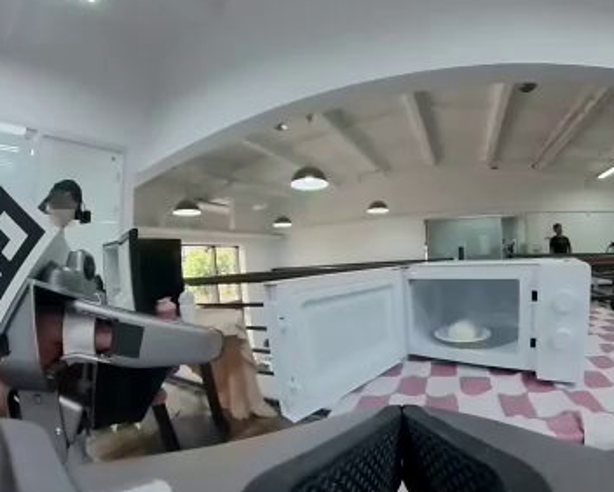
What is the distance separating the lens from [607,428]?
160mm

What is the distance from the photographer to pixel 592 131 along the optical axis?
2.684 meters

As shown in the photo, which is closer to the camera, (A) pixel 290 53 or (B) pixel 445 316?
(B) pixel 445 316

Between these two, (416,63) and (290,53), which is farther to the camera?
(290,53)

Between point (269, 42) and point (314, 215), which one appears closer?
point (269, 42)

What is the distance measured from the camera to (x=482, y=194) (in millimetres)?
4855

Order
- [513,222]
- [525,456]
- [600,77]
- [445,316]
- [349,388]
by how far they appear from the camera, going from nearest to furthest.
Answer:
[525,456] < [349,388] < [445,316] < [600,77] < [513,222]

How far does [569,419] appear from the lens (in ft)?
0.706

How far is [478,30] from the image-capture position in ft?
3.933

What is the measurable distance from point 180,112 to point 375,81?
202.7cm

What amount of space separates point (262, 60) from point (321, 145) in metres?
2.866

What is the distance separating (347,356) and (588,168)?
6.851 metres

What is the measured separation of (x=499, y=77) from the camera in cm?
122.3

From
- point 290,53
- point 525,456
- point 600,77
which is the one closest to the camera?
point 525,456

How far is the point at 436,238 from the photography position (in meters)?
5.463

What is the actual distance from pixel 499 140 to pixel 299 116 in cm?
437.3

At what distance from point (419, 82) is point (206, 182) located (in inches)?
202.26

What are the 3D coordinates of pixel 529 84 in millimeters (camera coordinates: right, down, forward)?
(2187, -1863, 1933)

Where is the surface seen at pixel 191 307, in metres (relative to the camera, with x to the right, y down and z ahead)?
(-0.584, 0.291, 1.333)

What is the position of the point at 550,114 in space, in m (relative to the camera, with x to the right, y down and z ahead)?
(3.783, -2.403, 2.922)

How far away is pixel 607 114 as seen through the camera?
2185mm

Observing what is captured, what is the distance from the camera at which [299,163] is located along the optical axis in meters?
5.109

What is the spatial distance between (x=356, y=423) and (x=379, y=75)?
1902mm
